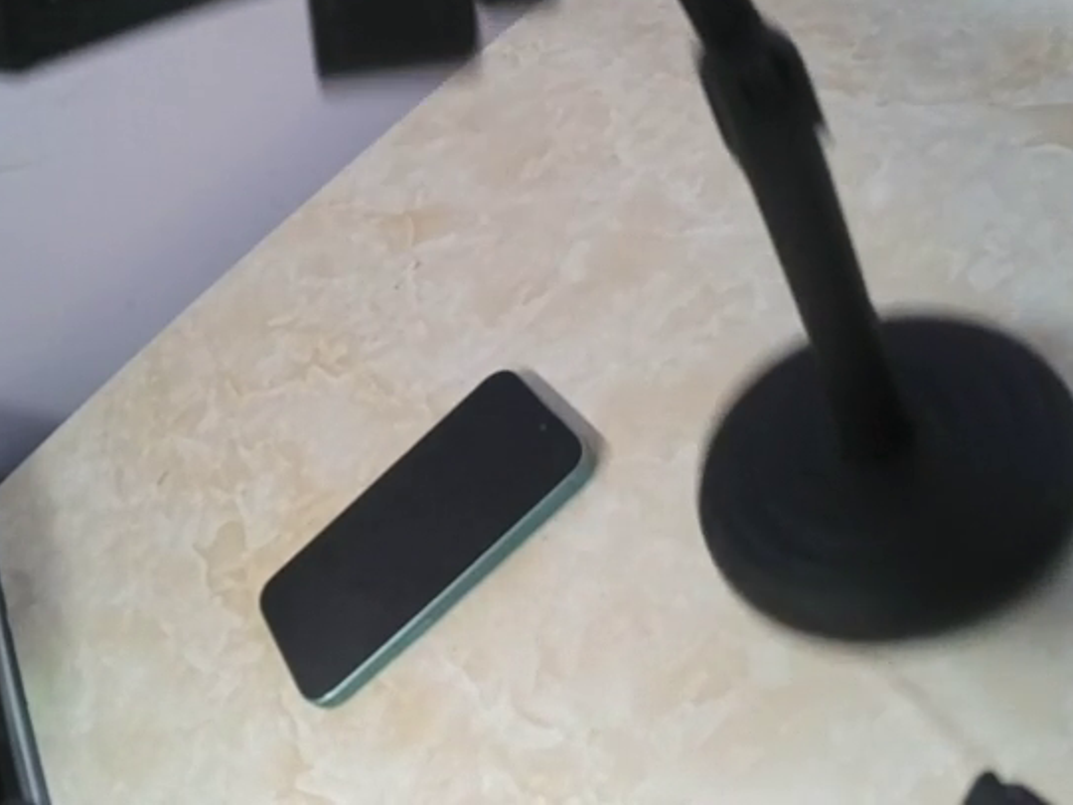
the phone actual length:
14.6 cm
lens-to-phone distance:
39.2 cm
